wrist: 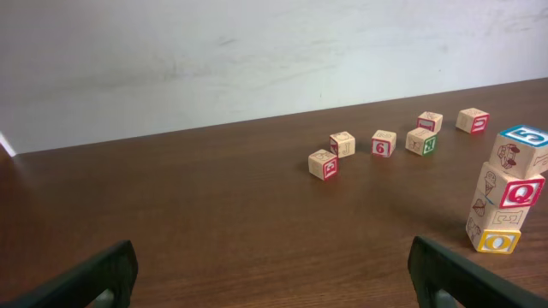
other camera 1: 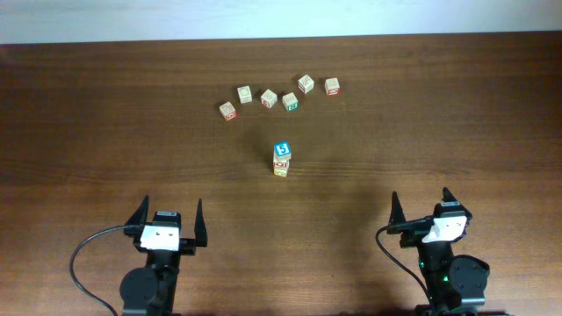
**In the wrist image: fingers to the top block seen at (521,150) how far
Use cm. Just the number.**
23.5

